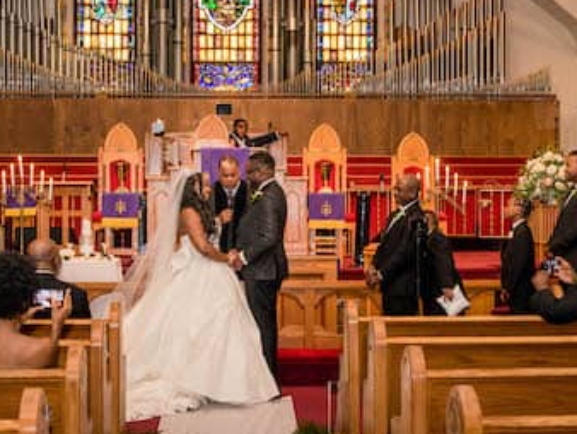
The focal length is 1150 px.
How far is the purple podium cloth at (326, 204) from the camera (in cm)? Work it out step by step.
Opposite edges: (307, 206), (345, 206)
Physical span ≈ 35.2 cm
Span in pixels = 345 − 307 = 38 px
Distance = focal length × physical span / span in pixels = 1150 × 35.2 / 38 = 1065.3 cm
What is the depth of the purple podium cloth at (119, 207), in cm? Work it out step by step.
Opposite edges: (100, 204), (141, 205)
Physical span ≈ 38.9 cm
Span in pixels = √((141 − 100)² + (205 − 204)²) = 41 px
Distance = focal length × physical span / span in pixels = 1150 × 38.9 / 41 = 1091.1 cm
